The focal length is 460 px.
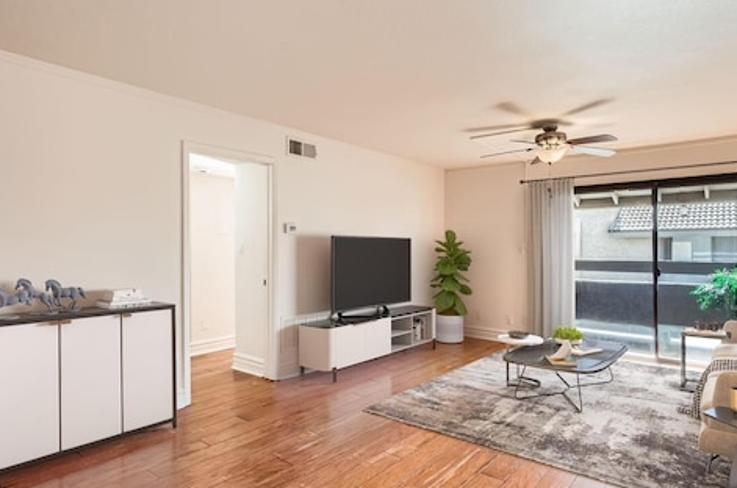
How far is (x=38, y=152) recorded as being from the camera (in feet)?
10.3

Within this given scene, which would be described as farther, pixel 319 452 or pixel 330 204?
pixel 330 204

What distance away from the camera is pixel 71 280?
10.8 ft

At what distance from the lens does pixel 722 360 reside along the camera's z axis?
3.46 m

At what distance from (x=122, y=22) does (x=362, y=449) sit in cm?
297

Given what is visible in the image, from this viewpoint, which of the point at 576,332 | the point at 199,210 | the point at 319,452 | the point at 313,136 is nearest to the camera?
the point at 319,452

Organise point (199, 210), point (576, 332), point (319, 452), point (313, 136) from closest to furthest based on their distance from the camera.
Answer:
point (319, 452) < point (576, 332) < point (313, 136) < point (199, 210)

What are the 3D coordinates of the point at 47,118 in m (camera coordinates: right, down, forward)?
(-2.19, -0.86, 3.17)

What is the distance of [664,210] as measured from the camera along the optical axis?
548 centimetres

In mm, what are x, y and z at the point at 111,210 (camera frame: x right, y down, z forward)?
(-1928, -256, 3492)

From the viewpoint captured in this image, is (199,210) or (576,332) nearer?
(576,332)

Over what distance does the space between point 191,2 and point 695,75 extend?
10.9 ft

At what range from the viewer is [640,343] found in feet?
18.5

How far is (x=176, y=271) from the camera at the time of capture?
3885 mm

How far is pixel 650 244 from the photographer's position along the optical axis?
5574 mm

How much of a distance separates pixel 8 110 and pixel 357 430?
3209mm

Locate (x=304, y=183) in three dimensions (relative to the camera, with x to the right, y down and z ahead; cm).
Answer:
(-70, -66, 501)

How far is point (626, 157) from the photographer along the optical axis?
562 centimetres

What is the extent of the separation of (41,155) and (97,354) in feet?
4.57

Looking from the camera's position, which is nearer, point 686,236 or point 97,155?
point 97,155

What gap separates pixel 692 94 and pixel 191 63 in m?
3.81

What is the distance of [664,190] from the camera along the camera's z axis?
546 cm

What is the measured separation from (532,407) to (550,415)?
0.19 meters
